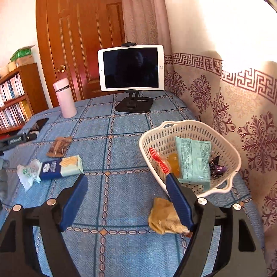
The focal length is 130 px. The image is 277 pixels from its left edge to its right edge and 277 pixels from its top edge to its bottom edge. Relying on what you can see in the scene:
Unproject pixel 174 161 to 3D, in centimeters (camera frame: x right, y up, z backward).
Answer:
(6.6, -4.2, -23.5)

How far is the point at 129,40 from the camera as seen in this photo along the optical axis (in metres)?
0.62

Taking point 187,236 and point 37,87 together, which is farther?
point 37,87

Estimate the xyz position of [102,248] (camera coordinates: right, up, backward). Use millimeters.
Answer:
(-51, -170, -143)

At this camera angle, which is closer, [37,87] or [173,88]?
[173,88]

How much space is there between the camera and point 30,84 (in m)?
0.73

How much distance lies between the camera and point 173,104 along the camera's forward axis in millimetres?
511

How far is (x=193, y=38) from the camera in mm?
322

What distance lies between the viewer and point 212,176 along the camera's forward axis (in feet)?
0.75

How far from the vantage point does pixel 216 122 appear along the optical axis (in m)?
0.30

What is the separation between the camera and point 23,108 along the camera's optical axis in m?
0.80

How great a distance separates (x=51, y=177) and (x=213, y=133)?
1.215ft

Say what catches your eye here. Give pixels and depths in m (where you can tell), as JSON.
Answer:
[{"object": "teal packet", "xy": [193, 159], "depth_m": 0.216}, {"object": "crumpled tan wrapper", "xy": [164, 217], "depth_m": 0.169}, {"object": "white basket", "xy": [170, 126], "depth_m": 0.276}, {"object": "patterned curtain", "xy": [255, 128]}, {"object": "red wrapper", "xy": [158, 162], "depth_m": 0.204}]

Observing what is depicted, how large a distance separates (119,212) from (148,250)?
3.35 inches

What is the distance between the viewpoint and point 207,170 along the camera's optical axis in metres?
0.20

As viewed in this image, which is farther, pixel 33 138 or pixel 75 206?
pixel 33 138

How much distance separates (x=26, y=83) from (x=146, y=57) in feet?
3.15

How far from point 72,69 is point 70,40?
0.27 m
